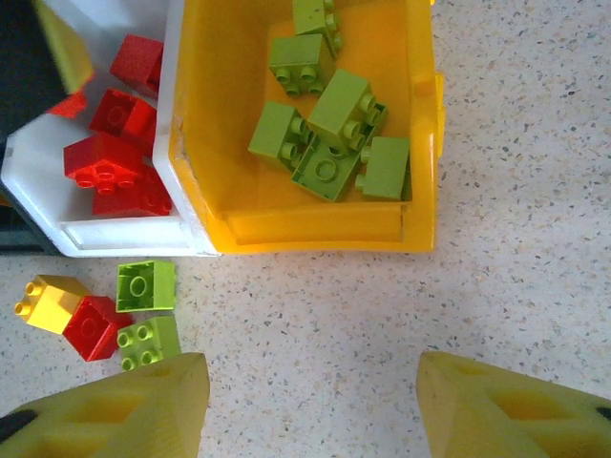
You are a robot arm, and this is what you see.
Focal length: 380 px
* **the yellow bin near <315, 229> axial distance ahead of gripper:** 4 in.
